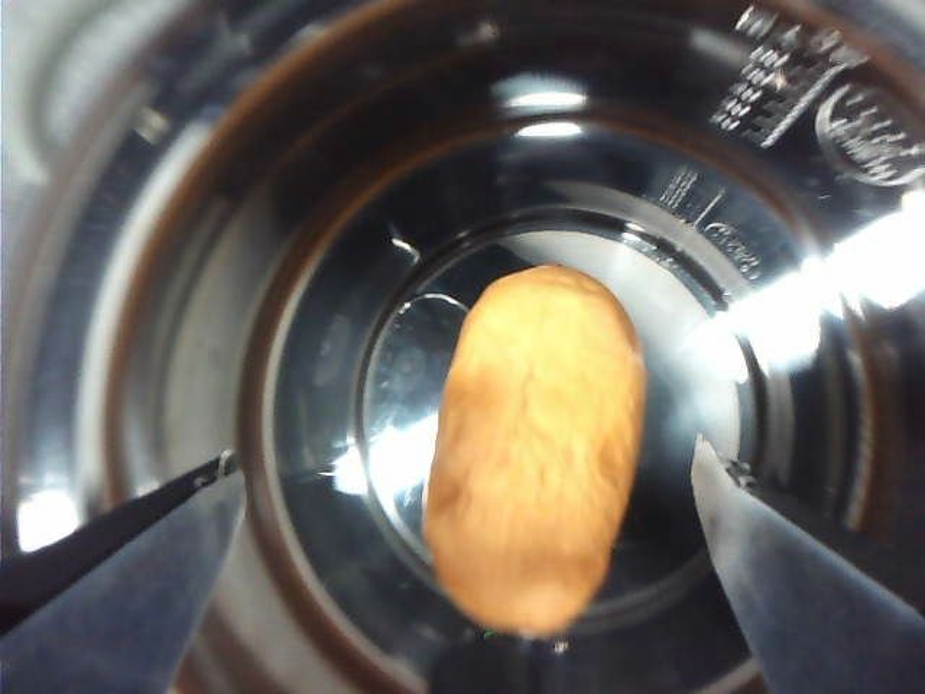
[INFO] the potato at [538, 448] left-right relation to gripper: Right.
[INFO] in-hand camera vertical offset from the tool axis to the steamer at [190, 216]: 4.7 cm up.
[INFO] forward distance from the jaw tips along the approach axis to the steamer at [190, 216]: 2.8 cm.
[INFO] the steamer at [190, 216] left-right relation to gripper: Left.
